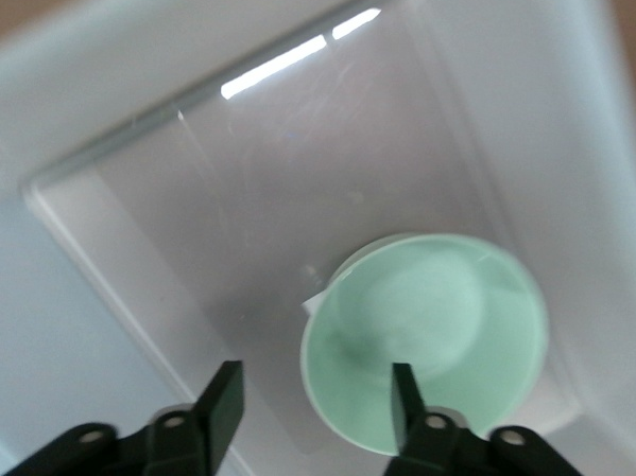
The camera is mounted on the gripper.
1. If you want to line up with the bowl located at [435, 333], is it a left or a right move?
Right
2. Distance the end effector must still advance to come level with the bowl located at [435, 333] (inches)?
3.2 in
